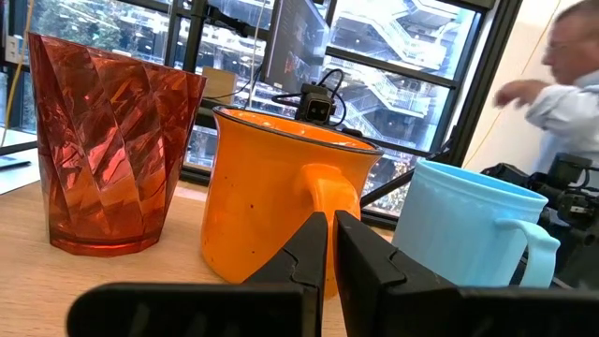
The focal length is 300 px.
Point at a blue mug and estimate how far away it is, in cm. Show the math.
Position in the image: (466, 228)
Edge pixels: (403, 208), (555, 256)
Span in the image = √((555 − 403)² + (256 − 208)²) = 159 px
Physical span ≈ 9.6 cm
Distance = focal length × physical span ÷ span in the image = 300 × 9.6 ÷ 159 = 18.1 cm
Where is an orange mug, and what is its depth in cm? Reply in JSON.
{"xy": [292, 168], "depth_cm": 14.9}
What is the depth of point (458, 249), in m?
0.189
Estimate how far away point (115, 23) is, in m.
3.175
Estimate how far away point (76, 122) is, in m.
0.149
